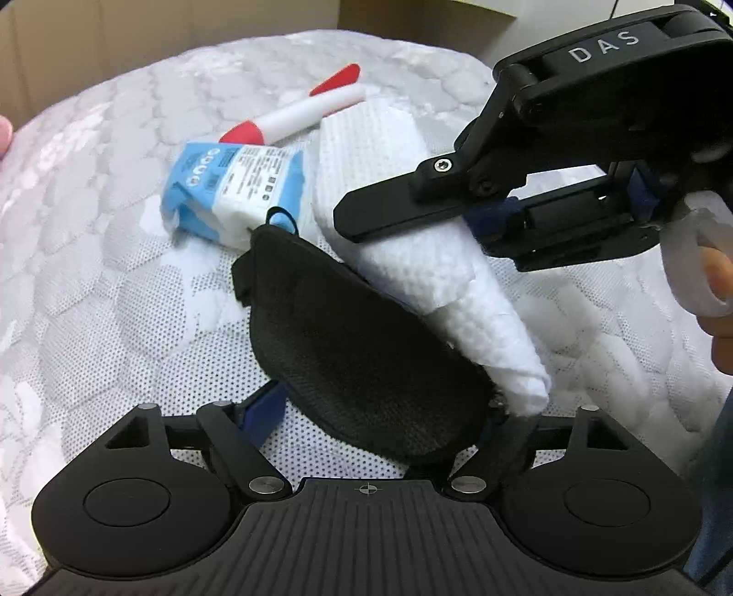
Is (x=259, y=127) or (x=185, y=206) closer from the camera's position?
(x=185, y=206)

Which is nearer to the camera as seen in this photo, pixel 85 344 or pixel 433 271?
pixel 433 271

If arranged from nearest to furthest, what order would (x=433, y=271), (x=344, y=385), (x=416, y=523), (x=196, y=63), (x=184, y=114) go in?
(x=416, y=523)
(x=433, y=271)
(x=344, y=385)
(x=184, y=114)
(x=196, y=63)

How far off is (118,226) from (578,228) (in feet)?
1.017

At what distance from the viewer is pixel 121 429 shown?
0.073 m

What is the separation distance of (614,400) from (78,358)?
1.210 ft

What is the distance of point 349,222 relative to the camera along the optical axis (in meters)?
0.109

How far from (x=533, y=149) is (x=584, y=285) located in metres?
0.221

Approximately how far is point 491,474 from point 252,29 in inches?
32.85

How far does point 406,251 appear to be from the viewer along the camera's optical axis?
0.354 feet

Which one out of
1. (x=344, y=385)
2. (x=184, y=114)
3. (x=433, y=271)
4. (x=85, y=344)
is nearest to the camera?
(x=433, y=271)

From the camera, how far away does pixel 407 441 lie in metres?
0.134

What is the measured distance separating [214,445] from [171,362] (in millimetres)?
125

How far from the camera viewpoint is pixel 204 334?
0.613ft

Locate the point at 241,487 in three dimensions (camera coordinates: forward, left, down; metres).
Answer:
(0.060, 0.026, 0.037)

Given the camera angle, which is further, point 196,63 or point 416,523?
point 196,63

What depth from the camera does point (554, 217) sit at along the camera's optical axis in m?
0.125

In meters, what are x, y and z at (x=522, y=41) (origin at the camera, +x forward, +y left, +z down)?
(1.000, -0.632, -1.092)

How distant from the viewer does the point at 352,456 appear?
15.4cm

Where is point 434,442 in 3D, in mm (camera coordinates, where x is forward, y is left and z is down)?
(130, -26, 55)

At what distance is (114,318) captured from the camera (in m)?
0.181

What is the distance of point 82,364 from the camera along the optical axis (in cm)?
16.0

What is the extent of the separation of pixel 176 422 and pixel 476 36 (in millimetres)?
1737
